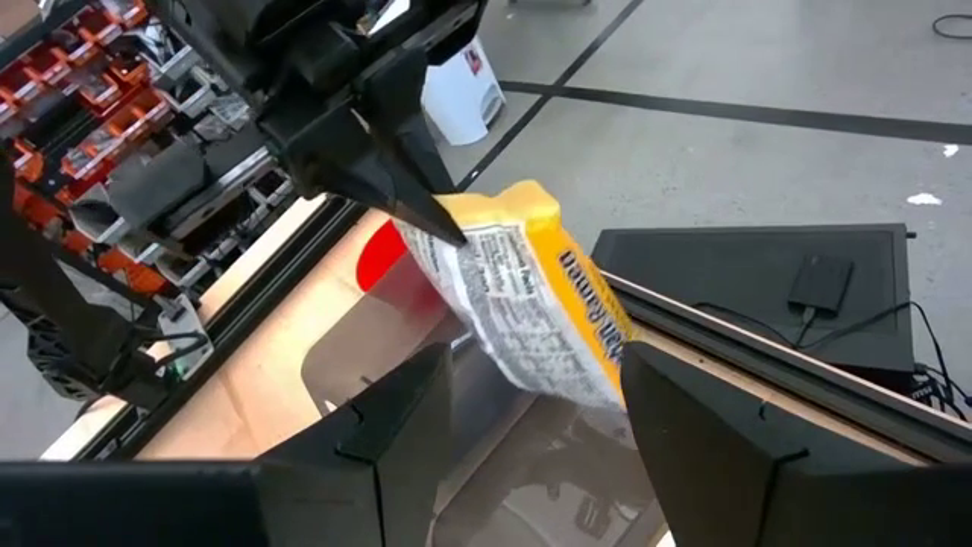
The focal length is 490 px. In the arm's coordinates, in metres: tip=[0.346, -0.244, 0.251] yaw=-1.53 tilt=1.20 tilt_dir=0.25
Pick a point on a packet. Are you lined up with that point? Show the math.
Packet: pixel (539, 304)
Where the gripper would land if lowered straight down: below the picture
Offset right in the picture ≈ -0.019 m
Offset up in the picture ≈ 0.070 m
Picture right, in the arm's axes = (cos(yaw), sin(yaw)) = (cos(-1.53), sin(-1.53)) = (0.041, -0.999)
Picture up, in the arm's axes = (-sin(yaw), cos(yaw)) = (0.999, 0.041)
Move = offset right * picture right + offset up * picture up = -0.019 * (0.041, -0.999) + 0.070 * (0.999, 0.041) = (0.069, 0.022) m
New position = tip + move = (0.346, -0.244) + (0.069, 0.022) = (0.415, -0.222) m
Length of the move = sqrt(0.069^2 + 0.022^2) = 0.072 m
Lined up (within 0.02 m)? 0.072 >= 0.02, so no
